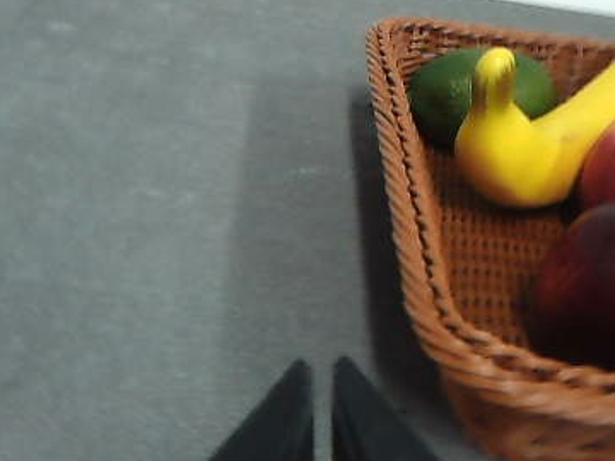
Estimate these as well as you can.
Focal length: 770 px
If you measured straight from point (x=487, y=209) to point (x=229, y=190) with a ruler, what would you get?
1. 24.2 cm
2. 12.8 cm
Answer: 2
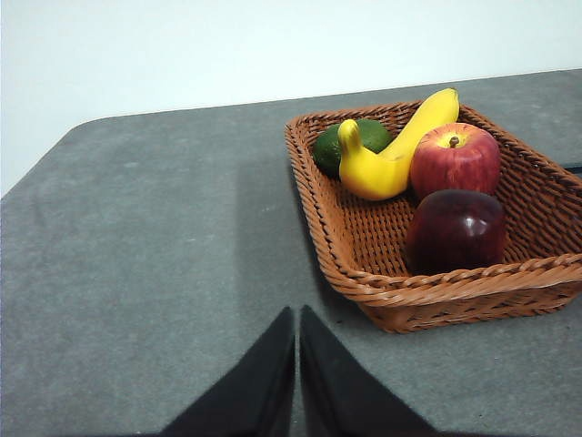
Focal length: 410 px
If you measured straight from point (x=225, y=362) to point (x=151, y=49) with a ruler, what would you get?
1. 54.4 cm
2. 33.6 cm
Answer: 1
